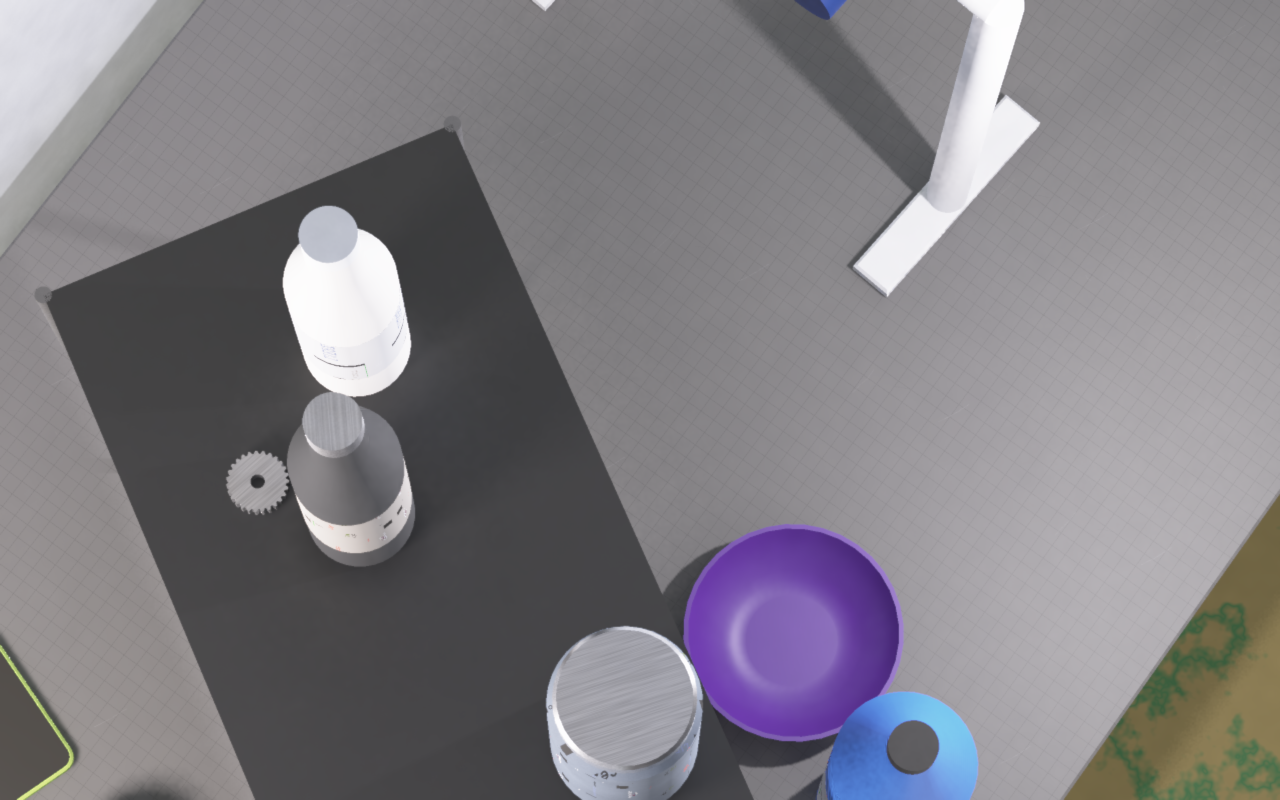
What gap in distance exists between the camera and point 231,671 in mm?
2261

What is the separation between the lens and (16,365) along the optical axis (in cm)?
276.9

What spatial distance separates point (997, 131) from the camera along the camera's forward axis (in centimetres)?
279.7

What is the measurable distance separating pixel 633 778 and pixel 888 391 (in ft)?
2.308

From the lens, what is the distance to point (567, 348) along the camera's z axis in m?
2.774

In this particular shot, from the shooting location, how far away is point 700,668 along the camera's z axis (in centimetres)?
269.6

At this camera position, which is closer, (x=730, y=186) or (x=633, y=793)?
(x=633, y=793)

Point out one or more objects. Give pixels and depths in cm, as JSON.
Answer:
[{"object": "bottle", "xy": [346, 304], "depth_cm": 213.7}, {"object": "gear", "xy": [258, 470], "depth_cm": 227.7}]

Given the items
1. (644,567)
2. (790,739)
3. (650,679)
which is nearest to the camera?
(650,679)

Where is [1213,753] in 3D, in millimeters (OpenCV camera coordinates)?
(492, 303, 3538)

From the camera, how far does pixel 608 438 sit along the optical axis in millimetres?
2760

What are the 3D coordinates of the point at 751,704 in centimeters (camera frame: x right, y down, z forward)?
(7.3, 20.0, 270.6)

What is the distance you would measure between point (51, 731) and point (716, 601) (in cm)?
44.5

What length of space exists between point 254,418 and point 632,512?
0.506m

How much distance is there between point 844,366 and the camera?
277.2cm

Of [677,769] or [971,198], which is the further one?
[971,198]

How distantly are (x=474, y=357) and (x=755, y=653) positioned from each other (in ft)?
1.618

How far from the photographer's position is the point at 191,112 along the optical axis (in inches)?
110.62
